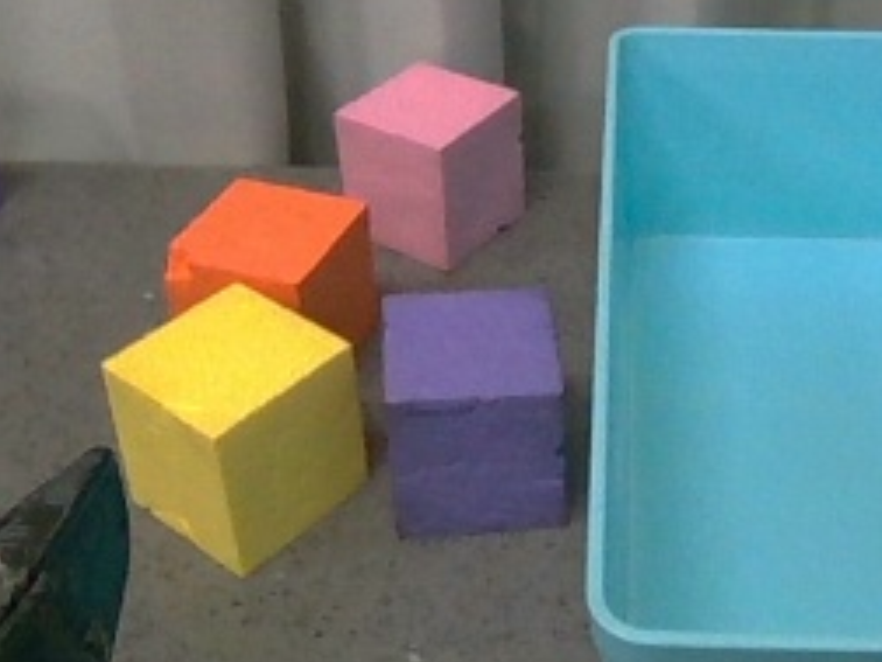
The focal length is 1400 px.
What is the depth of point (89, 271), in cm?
61.3
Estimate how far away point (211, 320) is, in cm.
46.7
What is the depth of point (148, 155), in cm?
69.7
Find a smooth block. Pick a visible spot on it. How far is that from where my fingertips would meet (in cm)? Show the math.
Where the fingertips would meet: at (668, 488), depth ≈ 10.0 cm
Smooth block: at (435, 138), depth ≈ 59.0 cm
Forward = object depth − fingertip depth = 59.0 − 10.0 = 49.0 cm
Right of the fingertips ≈ -6.0 cm
Down from the fingertips ≈ -3.8 cm
Distance = √(forward² + right² + down²) = √(49.0² + (-6.0)² + (-3.8)²) = 49.5 cm
